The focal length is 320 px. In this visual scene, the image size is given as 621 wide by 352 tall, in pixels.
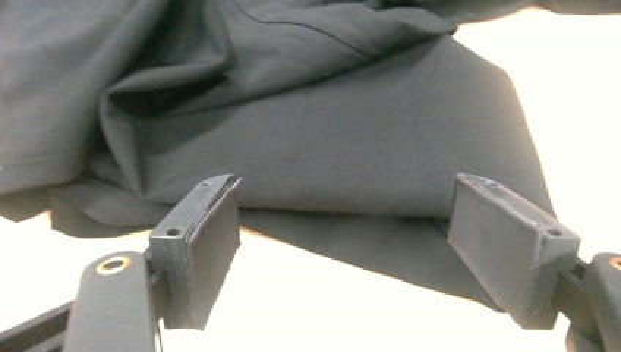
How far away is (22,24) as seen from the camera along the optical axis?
0.24 metres

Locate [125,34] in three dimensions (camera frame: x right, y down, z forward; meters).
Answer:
(-0.120, -0.092, 0.204)

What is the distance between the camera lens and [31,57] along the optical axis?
212 mm

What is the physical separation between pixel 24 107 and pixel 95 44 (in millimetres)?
61

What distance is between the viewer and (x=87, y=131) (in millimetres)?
186

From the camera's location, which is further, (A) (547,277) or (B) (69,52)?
(B) (69,52)

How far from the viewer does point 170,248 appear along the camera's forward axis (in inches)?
2.60

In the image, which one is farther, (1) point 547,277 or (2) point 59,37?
(2) point 59,37

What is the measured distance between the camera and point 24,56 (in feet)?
0.70

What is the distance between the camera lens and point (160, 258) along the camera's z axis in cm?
6.7

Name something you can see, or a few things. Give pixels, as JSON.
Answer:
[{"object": "shorts", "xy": [330, 132]}]

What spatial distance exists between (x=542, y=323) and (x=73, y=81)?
0.839 ft

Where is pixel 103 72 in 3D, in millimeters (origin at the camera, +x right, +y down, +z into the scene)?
(-129, -65, 197)

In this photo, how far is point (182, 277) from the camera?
2.64 inches

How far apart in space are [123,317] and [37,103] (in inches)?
8.33

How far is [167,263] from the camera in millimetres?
67

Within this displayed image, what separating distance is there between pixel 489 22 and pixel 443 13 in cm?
3.3
